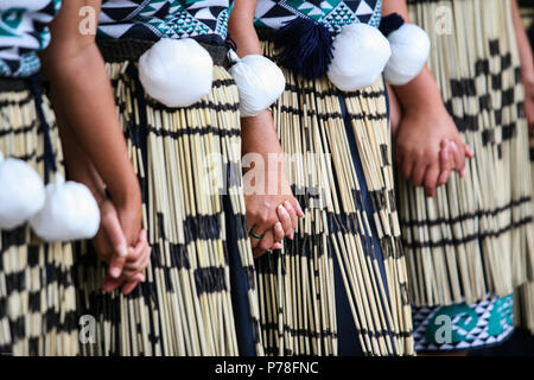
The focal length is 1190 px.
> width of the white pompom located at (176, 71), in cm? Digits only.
10.4
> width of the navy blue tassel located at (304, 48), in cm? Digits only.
9.3
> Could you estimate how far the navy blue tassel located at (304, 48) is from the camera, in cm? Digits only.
190.7
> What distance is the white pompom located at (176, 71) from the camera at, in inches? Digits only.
65.2
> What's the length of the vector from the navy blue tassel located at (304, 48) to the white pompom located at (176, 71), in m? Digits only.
0.320
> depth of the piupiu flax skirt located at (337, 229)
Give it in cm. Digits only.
195.1
